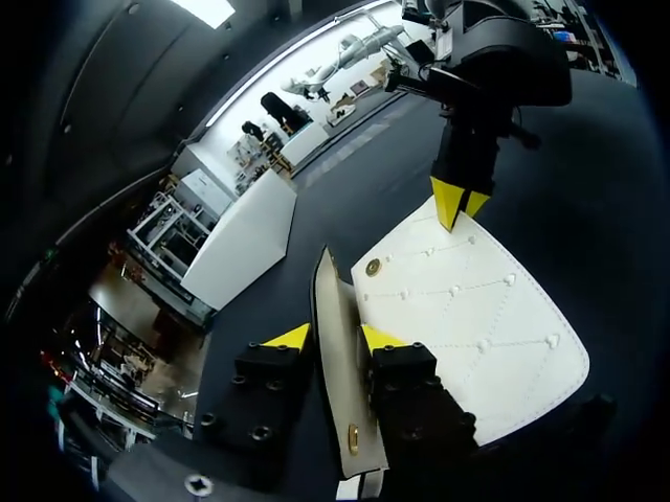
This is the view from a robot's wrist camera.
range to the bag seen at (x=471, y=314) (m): 0.11
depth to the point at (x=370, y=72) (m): 3.44
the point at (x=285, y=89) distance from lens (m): 1.23
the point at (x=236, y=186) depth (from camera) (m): 5.12
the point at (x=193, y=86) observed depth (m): 3.20
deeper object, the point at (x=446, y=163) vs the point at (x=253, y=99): point at (x=253, y=99)
